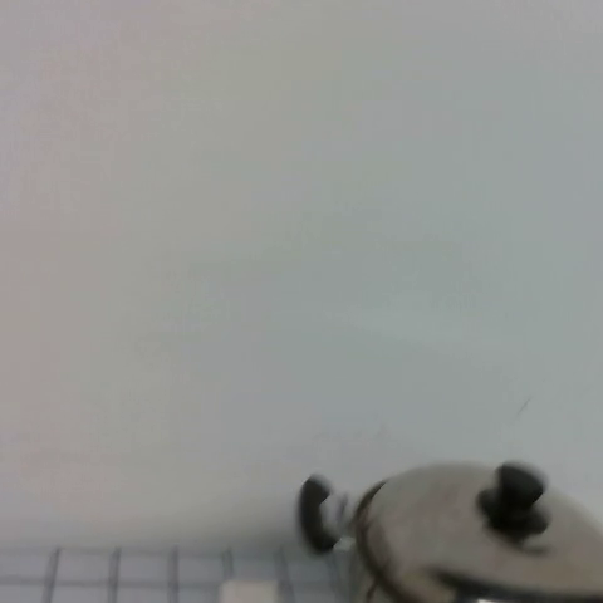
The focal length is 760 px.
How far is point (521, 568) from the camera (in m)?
0.516
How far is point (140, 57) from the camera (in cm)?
56.5
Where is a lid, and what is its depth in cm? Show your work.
Pixel: (445, 533)
Endpoints: (356, 534), (601, 531)
Apparent span = sqrt((601 - 356)^2 + (534 - 531)^2) = 245 px
Real span: about 18.4 cm
Distance from the camera = focal length * real span / apparent span = 760 * 18.4 / 245 = 57.1 cm
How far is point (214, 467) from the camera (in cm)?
71.0
